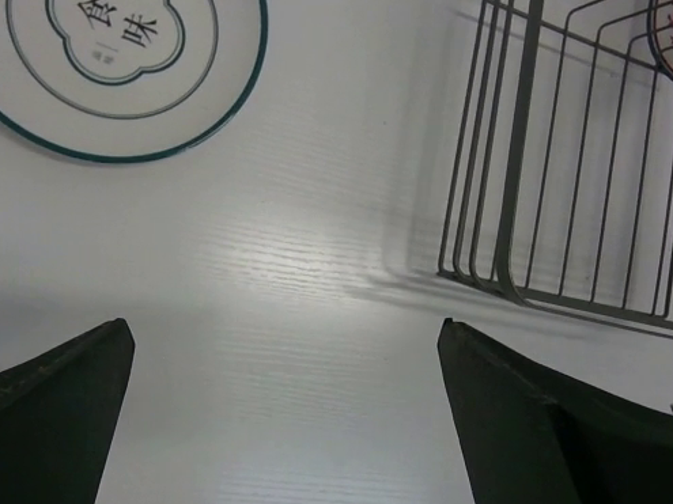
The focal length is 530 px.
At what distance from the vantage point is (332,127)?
0.356 meters

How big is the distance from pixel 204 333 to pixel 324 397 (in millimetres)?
90

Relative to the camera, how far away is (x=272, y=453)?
33.4cm

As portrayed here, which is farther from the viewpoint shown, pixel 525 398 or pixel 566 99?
pixel 566 99

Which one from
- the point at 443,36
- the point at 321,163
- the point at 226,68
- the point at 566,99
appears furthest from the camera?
the point at 566,99

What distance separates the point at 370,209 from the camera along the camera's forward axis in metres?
0.363

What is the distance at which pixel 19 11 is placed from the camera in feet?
0.952

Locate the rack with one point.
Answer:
(529, 118)

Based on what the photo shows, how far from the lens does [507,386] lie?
10.0 cm

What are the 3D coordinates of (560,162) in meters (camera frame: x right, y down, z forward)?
(0.171, -0.069, 0.419)

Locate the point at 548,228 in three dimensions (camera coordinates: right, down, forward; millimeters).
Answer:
(160, -17, 413)

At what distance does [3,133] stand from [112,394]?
227mm

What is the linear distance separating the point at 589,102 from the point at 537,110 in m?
0.048

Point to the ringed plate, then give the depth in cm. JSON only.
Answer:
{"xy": [99, 42], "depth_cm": 30.4}

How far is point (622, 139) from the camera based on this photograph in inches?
17.36

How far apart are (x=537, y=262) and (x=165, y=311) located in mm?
273

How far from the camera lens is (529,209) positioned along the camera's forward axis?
408 mm

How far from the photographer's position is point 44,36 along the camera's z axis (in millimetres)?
294

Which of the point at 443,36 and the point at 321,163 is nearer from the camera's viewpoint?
the point at 321,163
